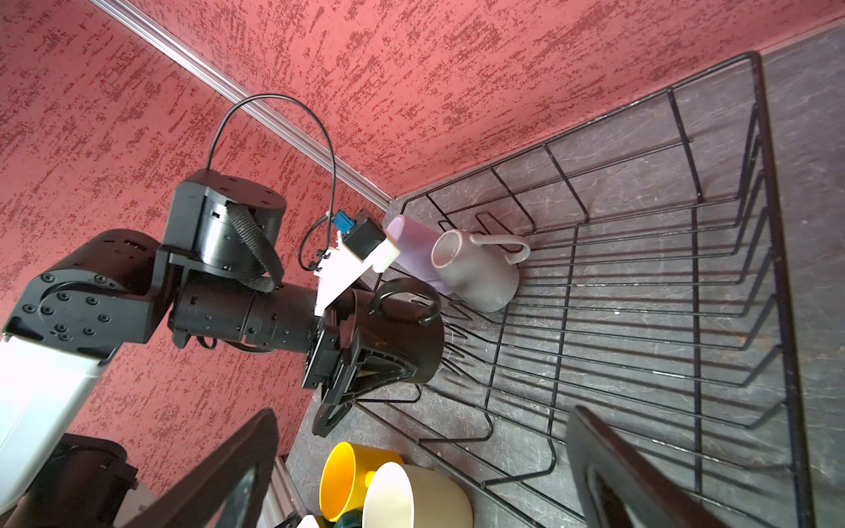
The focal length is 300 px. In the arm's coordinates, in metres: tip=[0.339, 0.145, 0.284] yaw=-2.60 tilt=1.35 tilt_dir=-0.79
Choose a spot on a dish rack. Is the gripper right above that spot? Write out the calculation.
Dish rack: at (644, 327)
Where the gripper would land: (676, 512)
Gap right in the image ≈ 0.044 m, after correcting for the viewing angle (in raw pixels, the point is left of the landing spot)
Gap up in the image ≈ 0.131 m
Image right, in the arm's axes = (cos(yaw), sin(yaw)) = (cos(-2.60), sin(-2.60)) = (-0.857, -0.516)
Image up, in the arm's axes = (-sin(yaw), cos(yaw)) = (0.516, -0.857)
Move = gap right × image right + gap up × image up = 0.044 × (-0.857, -0.516) + 0.131 × (0.516, -0.857) = (0.030, -0.135) m
New position = tip + move = (0.339, 0.145) + (0.030, -0.135) = (0.369, 0.010) m
Length of the move = √(0.030² + (-0.135)²) = 0.138 m
Lined up (within 0.02 m)? 0.138 ≥ 0.02, so no
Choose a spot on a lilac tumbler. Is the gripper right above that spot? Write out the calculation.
Lilac tumbler: at (415, 239)
Where the gripper would land: (676, 512)
Gap right in the image ≈ -0.139 m
Gap up in the image ≈ 0.291 m
Image right, in the arm's axes = (cos(yaw), sin(yaw)) = (cos(-2.60), sin(-2.60)) = (-0.857, -0.516)
Image up, in the arm's axes = (-sin(yaw), cos(yaw)) = (0.516, -0.857)
Move = gap right × image right + gap up × image up = -0.139 × (-0.857, -0.516) + 0.291 × (0.516, -0.857) = (0.269, -0.178) m
New position = tip + move = (0.339, 0.145) + (0.269, -0.178) = (0.608, -0.033) m
Length of the move = √(0.269² + (-0.178)²) = 0.323 m
Lined up (within 0.02 m)? 0.323 ≥ 0.02, so no
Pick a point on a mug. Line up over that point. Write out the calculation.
Mug: at (476, 268)
Where the gripper would land: (676, 512)
Gap right in the image ≈ -0.069 m
Gap up in the image ≈ 0.214 m
Image right, in the arm's axes = (cos(yaw), sin(yaw)) = (cos(-2.60), sin(-2.60)) = (-0.857, -0.516)
Image up, in the arm's axes = (-sin(yaw), cos(yaw)) = (0.516, -0.857)
Move = gap right × image right + gap up × image up = -0.069 × (-0.857, -0.516) + 0.214 × (0.516, -0.857) = (0.170, -0.148) m
New position = tip + move = (0.339, 0.145) + (0.170, -0.148) = (0.509, -0.003) m
Length of the move = √(0.170² + (-0.148)²) = 0.225 m
Lined up before moving (within 0.02 m)? 0.225 ≥ 0.02, so no
